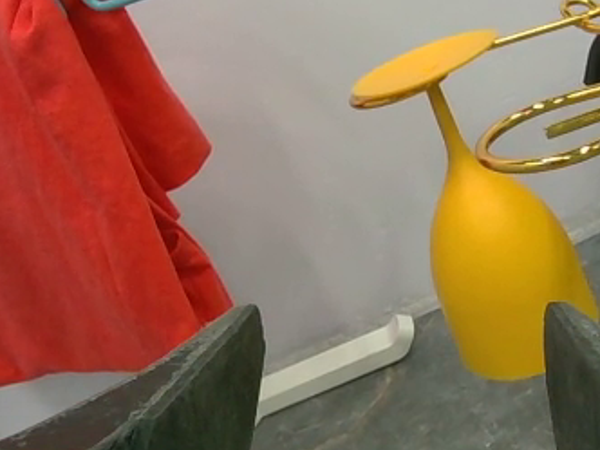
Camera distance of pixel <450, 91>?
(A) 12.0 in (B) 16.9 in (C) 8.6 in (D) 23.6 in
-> (D) 23.6 in
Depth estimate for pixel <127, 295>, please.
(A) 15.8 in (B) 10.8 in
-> (A) 15.8 in
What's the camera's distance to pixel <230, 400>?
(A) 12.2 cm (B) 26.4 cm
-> (A) 12.2 cm
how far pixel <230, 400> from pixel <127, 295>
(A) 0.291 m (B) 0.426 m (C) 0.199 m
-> (A) 0.291 m
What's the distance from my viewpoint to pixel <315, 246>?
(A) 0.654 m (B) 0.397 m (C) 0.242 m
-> (A) 0.654 m
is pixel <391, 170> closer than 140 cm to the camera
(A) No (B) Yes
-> (B) Yes
